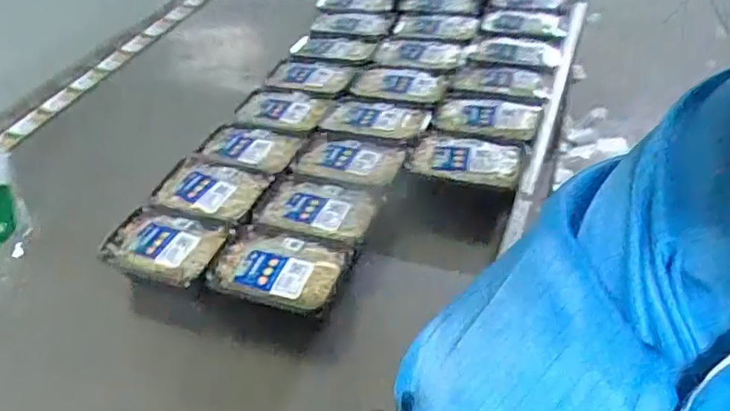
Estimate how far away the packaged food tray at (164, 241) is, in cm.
83.4
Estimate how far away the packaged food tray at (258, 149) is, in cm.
96.7
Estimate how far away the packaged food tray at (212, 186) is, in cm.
90.5
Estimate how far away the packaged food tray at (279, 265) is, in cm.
78.3
